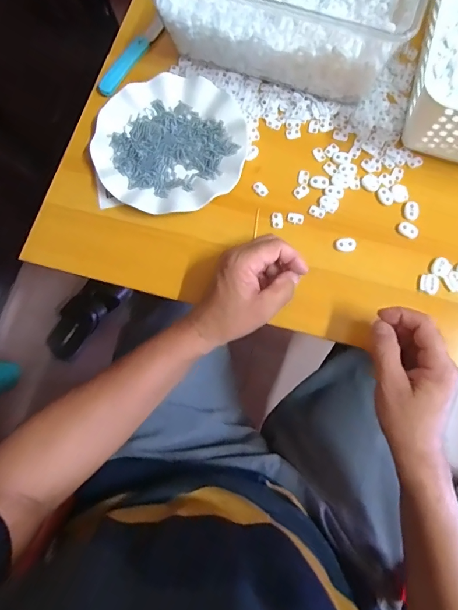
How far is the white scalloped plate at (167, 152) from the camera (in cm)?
48.6
